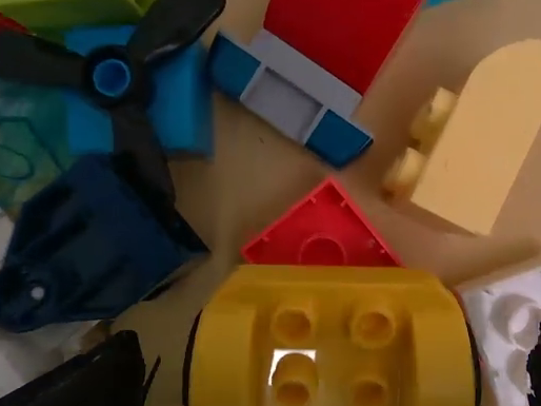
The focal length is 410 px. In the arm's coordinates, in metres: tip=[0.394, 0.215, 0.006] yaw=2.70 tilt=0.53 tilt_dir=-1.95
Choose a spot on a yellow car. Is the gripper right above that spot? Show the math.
Yellow car: at (328, 303)
Where the gripper would land: (334, 355)
Offset right in the picture ≈ -0.001 m
Offset up in the picture ≈ 0.014 m
Picture right, in the arm's axes = (cos(yaw), sin(yaw)) = (cos(2.70), sin(2.70)) = (-0.904, 0.427)
Picture up, in the arm's axes = (-sin(yaw), cos(yaw)) = (-0.427, -0.904)
Move = offset right * picture right + offset up * picture up = -0.001 * (-0.904, 0.427) + 0.014 * (-0.427, -0.904) = (-0.005, -0.013) m
New position = tip + move = (0.394, 0.215) + (-0.005, -0.013) = (0.389, 0.202) m
Length of the move = sqrt((-0.005)^2 + (-0.013)^2) = 0.014 m
Lined up (within 0.02 m)? 0.014 < 0.02, so yes
